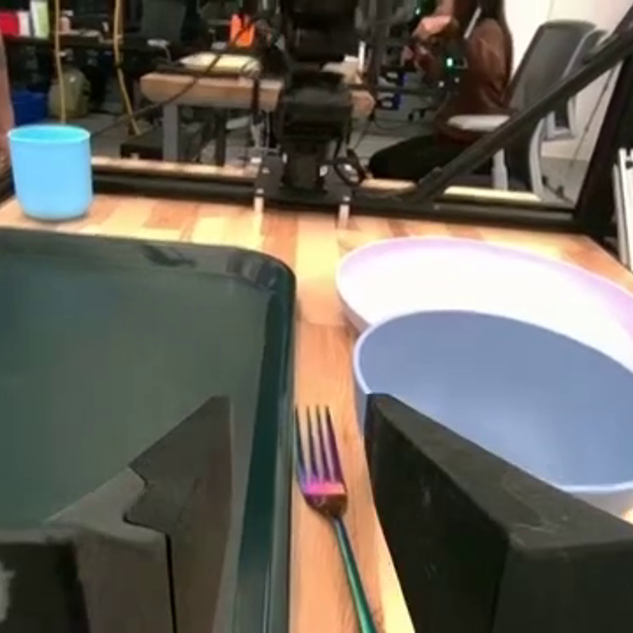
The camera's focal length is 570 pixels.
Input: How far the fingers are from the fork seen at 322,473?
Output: ~0.209 meters
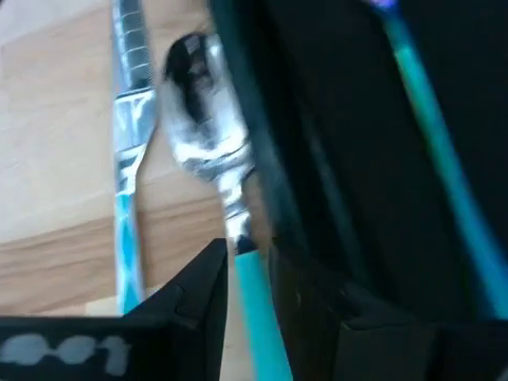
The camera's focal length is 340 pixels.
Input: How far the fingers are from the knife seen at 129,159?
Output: ~0.071 meters
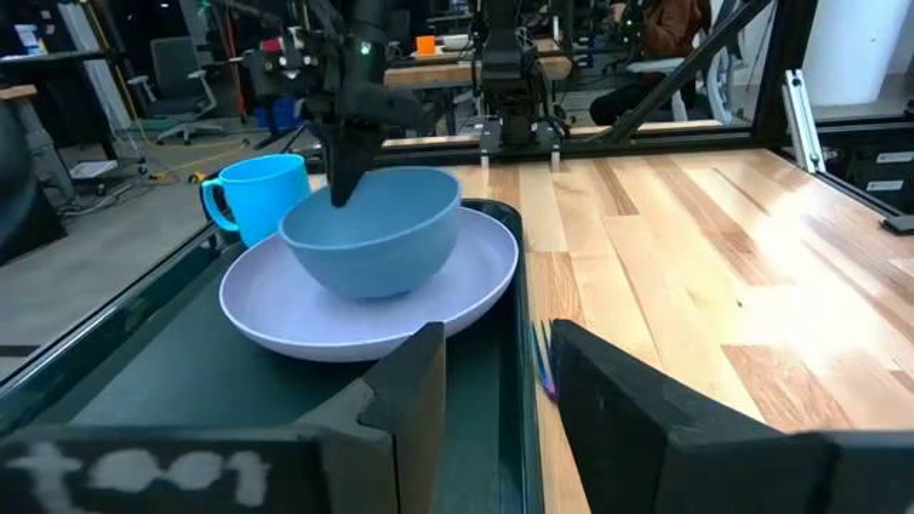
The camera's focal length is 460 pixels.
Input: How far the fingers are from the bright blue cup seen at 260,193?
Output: ~0.423 meters
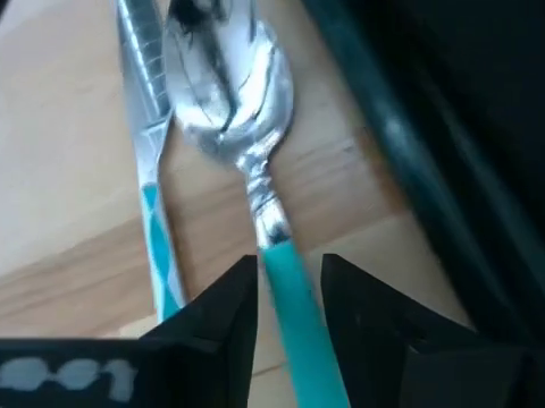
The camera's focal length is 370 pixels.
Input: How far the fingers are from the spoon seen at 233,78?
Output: ~0.062 meters
